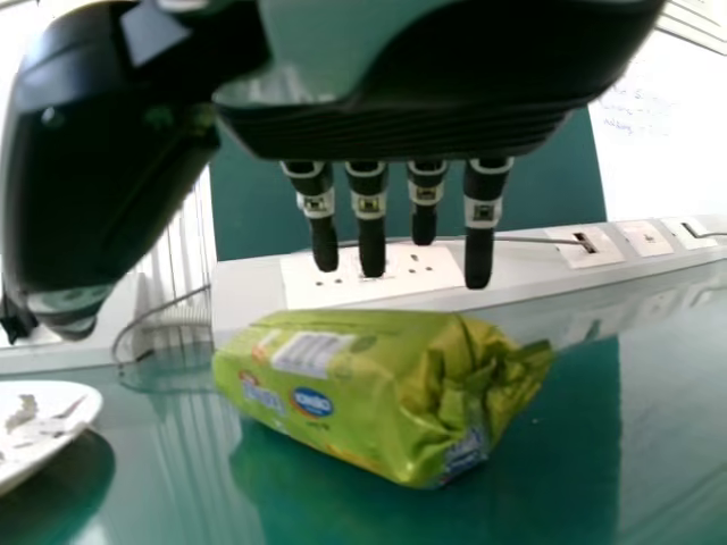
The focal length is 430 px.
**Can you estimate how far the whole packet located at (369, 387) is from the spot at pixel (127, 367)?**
My estimate is 404 millimeters.

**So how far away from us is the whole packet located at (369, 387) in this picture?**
Maybe 104 millimeters.

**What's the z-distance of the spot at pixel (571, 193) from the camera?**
Somewhere near 698 millimeters.

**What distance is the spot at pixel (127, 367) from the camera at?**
Its depth is about 398 millimeters.

